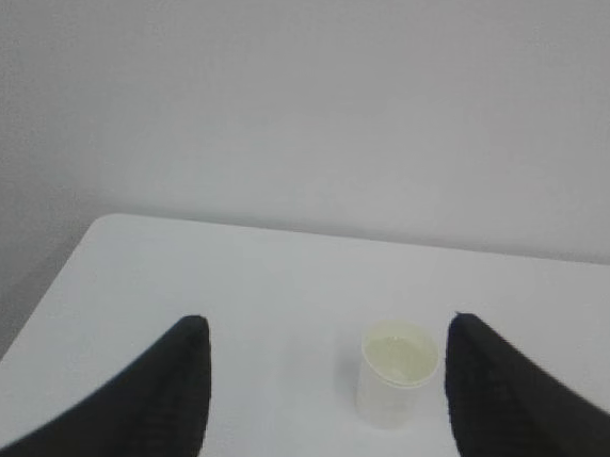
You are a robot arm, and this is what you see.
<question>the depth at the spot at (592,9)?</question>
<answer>I'd estimate 0.532 meters.</answer>
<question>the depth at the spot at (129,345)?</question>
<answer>I'd estimate 0.553 meters.</answer>
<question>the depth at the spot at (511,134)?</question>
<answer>I'd estimate 0.622 meters.</answer>
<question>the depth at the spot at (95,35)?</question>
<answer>I'd estimate 0.579 meters.</answer>
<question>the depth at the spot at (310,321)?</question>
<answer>I'd estimate 0.601 meters.</answer>
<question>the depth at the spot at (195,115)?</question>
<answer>I'd estimate 0.632 meters.</answer>
